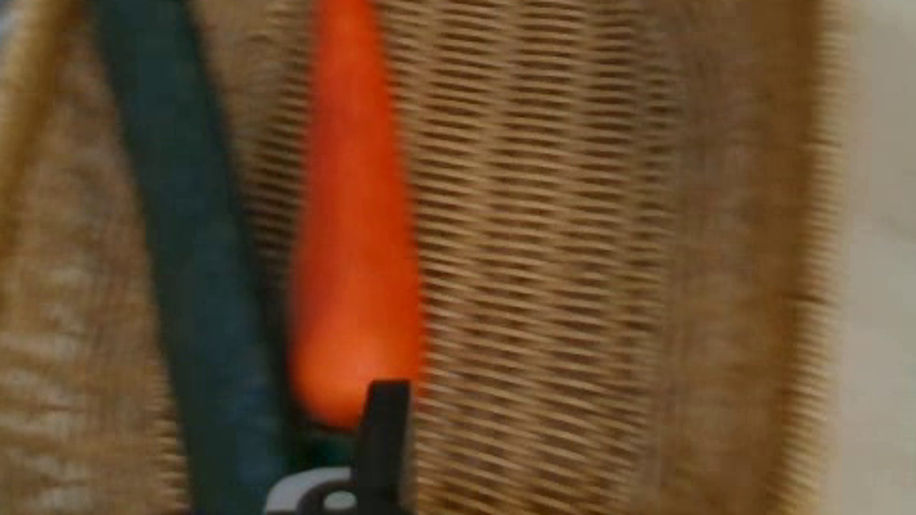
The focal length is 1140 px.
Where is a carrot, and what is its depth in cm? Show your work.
Location: (352, 235)
Edges: (303, 197), (409, 197)
Size in the image = 409 − 303 = 106 px
Physical size ≈ 3.6 cm
Distance from the camera = focal length × physical size / size in the image = 1140 × 3.6 / 106 = 38.7 cm
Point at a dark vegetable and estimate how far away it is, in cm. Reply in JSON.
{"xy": [175, 177], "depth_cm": 35.8}
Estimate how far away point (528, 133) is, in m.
0.409
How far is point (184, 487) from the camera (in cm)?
38.2
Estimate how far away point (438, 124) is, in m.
0.415
